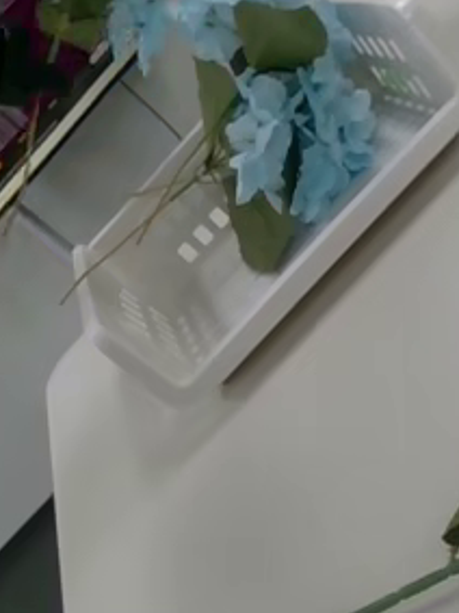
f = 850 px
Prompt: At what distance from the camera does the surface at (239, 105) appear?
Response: 77.4 centimeters

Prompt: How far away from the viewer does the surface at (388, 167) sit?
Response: 66.2 centimeters

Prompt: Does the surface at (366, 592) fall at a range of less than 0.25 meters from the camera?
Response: No

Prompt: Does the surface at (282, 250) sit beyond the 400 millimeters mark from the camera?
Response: Yes

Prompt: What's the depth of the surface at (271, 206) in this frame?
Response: 75.6 centimeters

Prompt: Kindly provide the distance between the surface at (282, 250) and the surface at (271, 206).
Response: 4.1 centimeters

